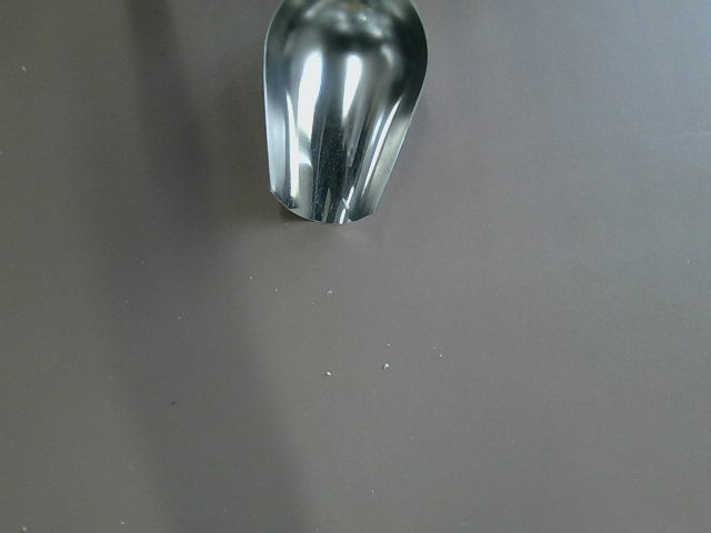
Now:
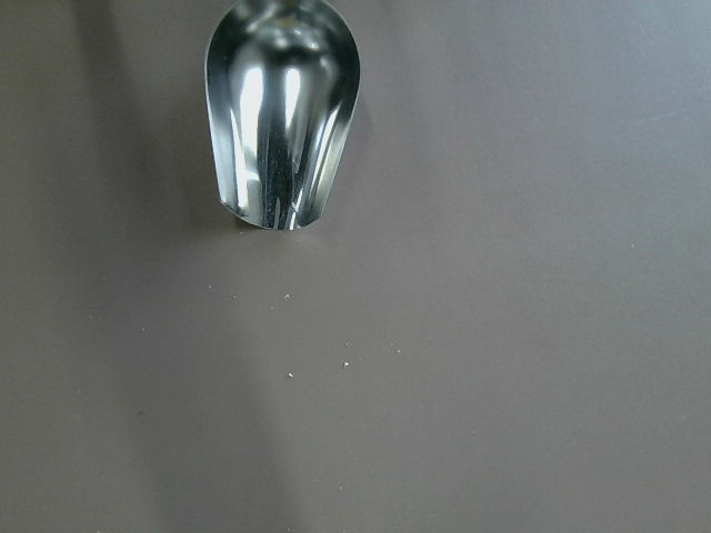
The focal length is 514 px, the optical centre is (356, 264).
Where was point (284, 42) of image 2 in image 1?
[348, 27]
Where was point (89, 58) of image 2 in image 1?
[138, 30]
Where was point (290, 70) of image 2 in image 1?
[351, 57]
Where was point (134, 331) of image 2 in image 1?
[170, 318]
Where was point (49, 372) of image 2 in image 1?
[80, 355]
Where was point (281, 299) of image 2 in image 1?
[323, 294]
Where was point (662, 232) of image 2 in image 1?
out of view
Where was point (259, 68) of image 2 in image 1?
[319, 52]
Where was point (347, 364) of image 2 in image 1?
[387, 366]
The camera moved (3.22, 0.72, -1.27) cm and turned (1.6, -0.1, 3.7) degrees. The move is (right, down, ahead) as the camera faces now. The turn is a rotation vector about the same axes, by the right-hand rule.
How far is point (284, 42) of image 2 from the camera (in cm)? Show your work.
In image 1: (348, 27)
Lens distortion: small
Without the rotation = (348, 27) rotated by (-1.6, 0.1, -3.7) degrees = (334, 45)
Parallax in x = 334 − 284 = 50 px
Pixels from centre = 334 − 356 = -22 px
Depth = (focal length × move right − pixels from centre × move ahead) / parallax = (514 × 3.22 − (-22) × (-1.27)) / 50 = (1655.08 − 27.94) / 50 = 1627.14 / 50 = 32.5 cm
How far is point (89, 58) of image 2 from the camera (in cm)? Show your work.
In image 1: (138, 30)
Lens distortion: small
Without the rotation = (138, 30) rotated by (-1.6, 0.1, -3.7) degrees = (128, 62)
Parallax in x = 128 − 89 = 39 px
Pixels from centre = 128 − 356 = -228 px
Depth = (focal length × move right − pixels from centre × move ahead) / parallax = (514 × 3.22 − (-228) × (-1.27)) / 39 = (1655.08 − 289.56) / 39 = 1365.52 / 39 = 35.0 cm
